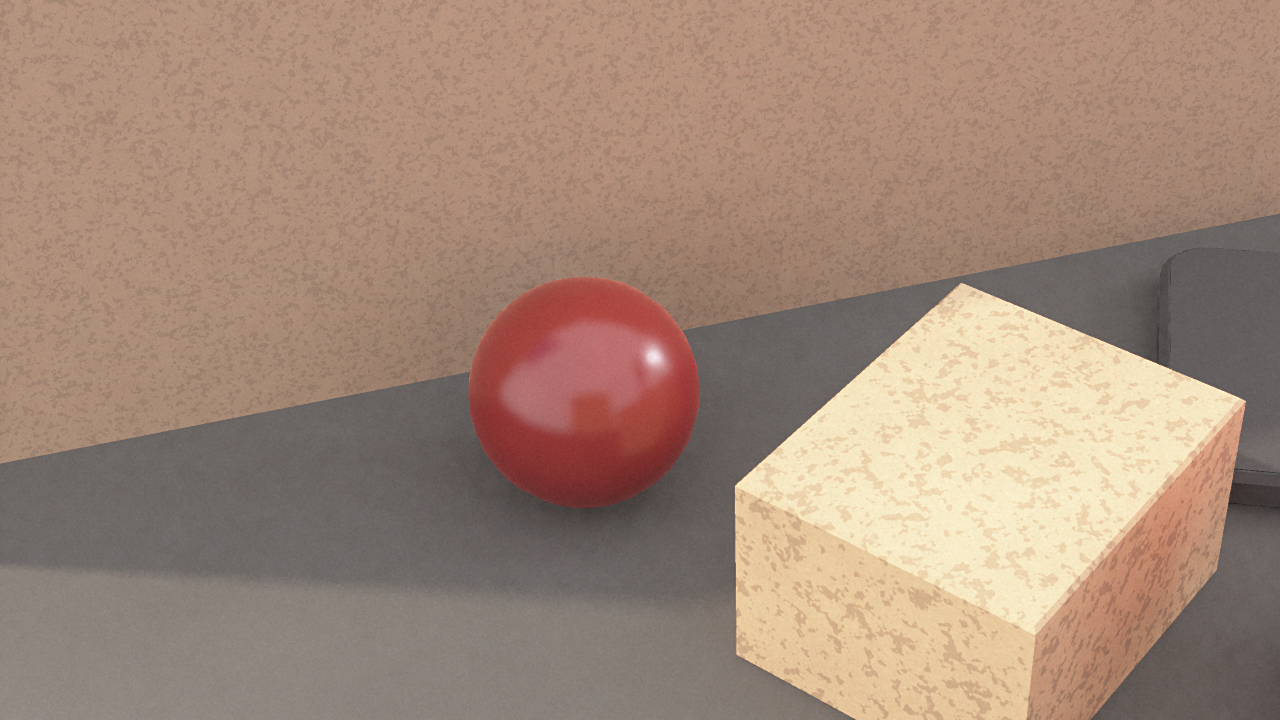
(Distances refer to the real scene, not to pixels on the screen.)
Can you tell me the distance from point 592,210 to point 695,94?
31 mm

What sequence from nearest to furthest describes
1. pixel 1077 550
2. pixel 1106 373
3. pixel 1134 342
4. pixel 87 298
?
pixel 1077 550 < pixel 1106 373 < pixel 87 298 < pixel 1134 342

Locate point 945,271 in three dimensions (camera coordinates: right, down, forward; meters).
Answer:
(0.064, -0.019, 0.476)

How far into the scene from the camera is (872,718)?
37.8 cm

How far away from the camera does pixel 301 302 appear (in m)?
0.437

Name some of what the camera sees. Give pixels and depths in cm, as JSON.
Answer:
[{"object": "box", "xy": [983, 522], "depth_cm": 35.9}]

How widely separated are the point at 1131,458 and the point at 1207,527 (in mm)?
31

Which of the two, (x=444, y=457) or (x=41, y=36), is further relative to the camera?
(x=444, y=457)

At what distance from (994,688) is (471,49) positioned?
0.151 metres

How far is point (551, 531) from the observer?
421mm

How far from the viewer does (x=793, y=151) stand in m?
0.447

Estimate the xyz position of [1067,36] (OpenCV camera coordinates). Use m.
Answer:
(0.085, -0.064, 0.448)

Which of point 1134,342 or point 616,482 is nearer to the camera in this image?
point 616,482

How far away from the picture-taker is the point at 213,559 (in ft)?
1.372

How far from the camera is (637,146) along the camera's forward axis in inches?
17.17

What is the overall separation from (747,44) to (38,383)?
150mm

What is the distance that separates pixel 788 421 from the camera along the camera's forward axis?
443mm

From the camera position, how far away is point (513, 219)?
43.9cm
